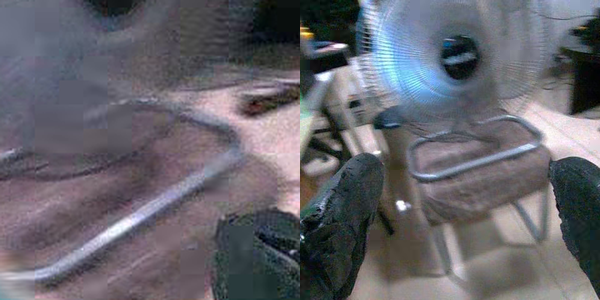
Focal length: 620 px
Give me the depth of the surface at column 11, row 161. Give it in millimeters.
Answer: Around 735 millimetres.
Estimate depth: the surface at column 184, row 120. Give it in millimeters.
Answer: That's 846 millimetres.
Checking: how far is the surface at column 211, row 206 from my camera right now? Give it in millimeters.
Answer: 721 millimetres from the camera.
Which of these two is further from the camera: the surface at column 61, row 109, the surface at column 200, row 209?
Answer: I'd go with the surface at column 200, row 209.
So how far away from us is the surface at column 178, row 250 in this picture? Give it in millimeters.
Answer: Estimated at 673 millimetres.
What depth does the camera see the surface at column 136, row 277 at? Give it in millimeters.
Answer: Depth: 639 millimetres.
